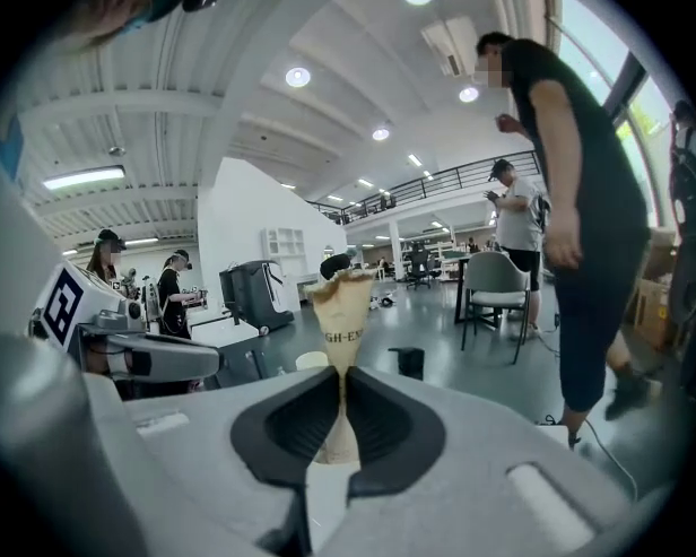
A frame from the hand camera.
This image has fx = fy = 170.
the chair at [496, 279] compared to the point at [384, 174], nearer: the chair at [496, 279]
